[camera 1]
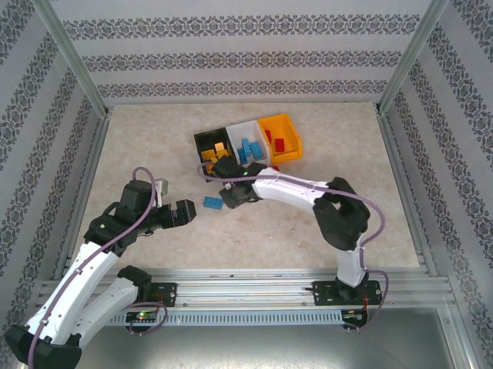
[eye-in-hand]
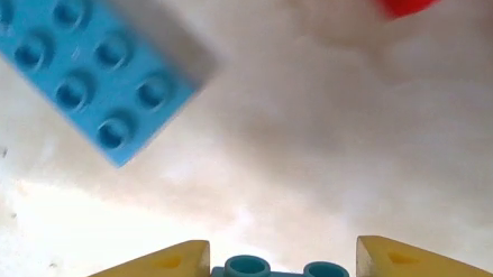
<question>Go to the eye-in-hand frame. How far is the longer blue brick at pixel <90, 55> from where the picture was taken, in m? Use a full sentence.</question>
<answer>Measured from the camera, the longer blue brick at pixel <90, 55> is 0.125 metres away.</answer>
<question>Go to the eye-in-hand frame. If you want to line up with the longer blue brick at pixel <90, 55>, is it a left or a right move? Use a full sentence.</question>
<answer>The side of the gripper that the longer blue brick at pixel <90, 55> is on is the left.</answer>
